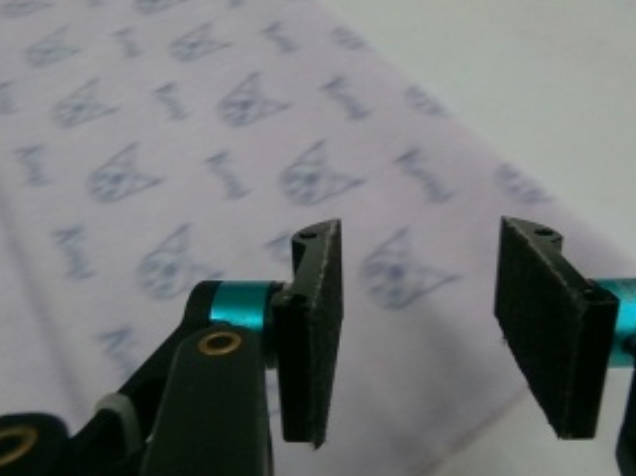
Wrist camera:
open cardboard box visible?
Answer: no
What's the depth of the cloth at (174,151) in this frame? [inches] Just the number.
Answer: 8.8
